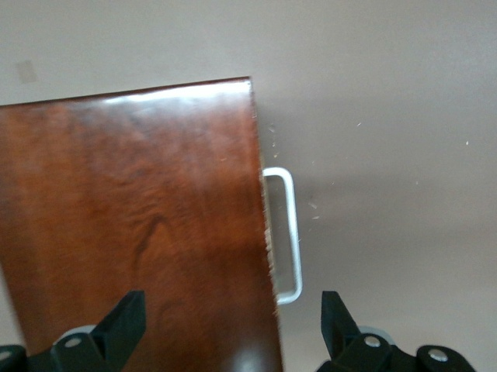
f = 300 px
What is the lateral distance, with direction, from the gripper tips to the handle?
7.5 centimetres to the right
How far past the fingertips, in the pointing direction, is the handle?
35.4 centimetres
